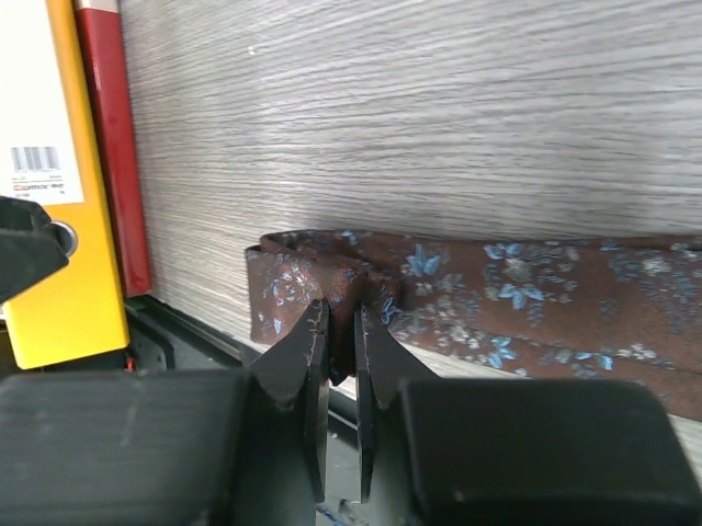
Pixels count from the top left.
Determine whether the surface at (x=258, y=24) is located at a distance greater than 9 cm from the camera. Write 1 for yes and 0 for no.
1

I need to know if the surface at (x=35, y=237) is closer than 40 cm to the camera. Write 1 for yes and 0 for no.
1

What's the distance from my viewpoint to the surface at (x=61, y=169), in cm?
About 29.1 cm.

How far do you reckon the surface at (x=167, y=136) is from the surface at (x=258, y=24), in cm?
About 12.2 cm.

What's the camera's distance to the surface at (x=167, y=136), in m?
About 0.293 m.

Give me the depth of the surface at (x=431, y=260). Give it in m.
About 0.161 m.

